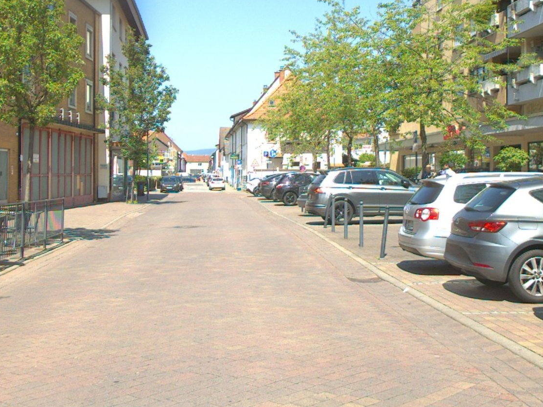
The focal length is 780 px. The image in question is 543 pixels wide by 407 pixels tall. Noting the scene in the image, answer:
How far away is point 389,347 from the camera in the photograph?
724 centimetres

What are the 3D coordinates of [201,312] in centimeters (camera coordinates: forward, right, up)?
(867, -76, -114)

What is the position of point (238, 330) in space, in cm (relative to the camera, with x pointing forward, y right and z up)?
(770, -32, -118)

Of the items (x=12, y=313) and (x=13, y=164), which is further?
(x=13, y=164)

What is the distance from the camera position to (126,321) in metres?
8.17

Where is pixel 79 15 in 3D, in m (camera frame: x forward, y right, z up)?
(39.35, -9.79, 9.15)

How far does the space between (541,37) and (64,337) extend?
99.7 feet

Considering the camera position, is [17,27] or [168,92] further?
[168,92]

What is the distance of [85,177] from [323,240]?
2488 centimetres

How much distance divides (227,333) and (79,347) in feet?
4.52

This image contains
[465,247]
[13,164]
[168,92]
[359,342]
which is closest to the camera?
[359,342]

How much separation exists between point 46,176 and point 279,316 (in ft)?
90.3

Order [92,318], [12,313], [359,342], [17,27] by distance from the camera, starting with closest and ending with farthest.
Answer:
[359,342] < [92,318] < [12,313] < [17,27]

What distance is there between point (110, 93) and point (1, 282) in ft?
108

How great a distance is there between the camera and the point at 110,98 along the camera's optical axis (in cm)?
4377

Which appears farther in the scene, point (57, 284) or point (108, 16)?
point (108, 16)

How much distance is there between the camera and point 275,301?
9685 mm

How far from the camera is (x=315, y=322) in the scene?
841 centimetres

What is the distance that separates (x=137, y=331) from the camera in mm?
7603

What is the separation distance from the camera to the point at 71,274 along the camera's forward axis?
12.6m

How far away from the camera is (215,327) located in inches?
310

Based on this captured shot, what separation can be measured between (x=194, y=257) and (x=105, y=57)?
101 ft

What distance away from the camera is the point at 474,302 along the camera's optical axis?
9.54m
